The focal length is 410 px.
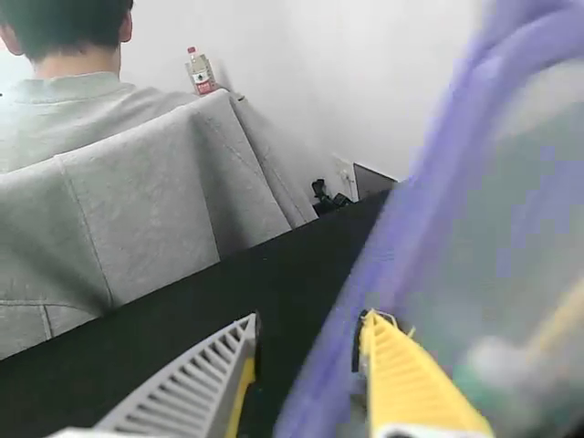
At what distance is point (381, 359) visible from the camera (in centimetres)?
10.1

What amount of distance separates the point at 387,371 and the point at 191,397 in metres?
0.04

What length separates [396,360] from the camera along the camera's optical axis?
9.9 centimetres

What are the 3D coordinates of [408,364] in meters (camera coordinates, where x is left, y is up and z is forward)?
(-0.029, -0.035, 0.097)

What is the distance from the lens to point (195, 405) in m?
0.08

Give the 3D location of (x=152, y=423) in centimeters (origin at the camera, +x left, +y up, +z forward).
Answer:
(2.4, -3.9, 7.8)

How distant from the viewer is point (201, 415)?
82 mm

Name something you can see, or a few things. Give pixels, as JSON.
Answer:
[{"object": "pouch", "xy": [474, 210]}]

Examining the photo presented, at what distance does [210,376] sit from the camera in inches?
3.67

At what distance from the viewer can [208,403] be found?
0.09 m

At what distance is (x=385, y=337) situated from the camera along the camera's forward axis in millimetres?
110

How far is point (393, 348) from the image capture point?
10.4 centimetres
